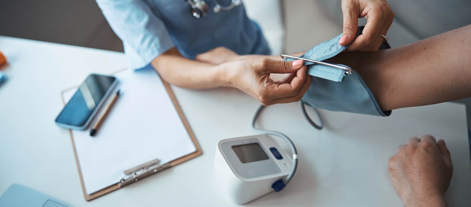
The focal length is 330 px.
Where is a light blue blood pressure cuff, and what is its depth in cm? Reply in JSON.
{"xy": [338, 82], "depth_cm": 49.8}
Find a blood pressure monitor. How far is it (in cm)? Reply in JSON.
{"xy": [250, 166], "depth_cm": 51.3}
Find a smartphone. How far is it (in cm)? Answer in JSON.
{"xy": [86, 101], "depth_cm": 64.8}
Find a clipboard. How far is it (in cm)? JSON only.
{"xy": [142, 167], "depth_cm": 55.6}
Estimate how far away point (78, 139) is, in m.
0.607
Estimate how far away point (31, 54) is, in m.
0.783
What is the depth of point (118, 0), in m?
0.615
